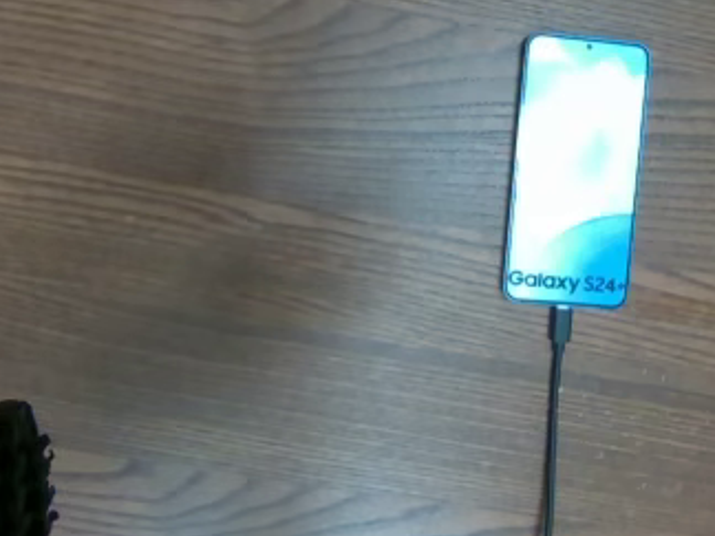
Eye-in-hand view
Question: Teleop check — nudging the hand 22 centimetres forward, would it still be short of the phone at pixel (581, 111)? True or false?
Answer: true

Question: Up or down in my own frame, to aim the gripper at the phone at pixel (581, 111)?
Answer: down

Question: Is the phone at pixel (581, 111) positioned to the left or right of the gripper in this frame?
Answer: right

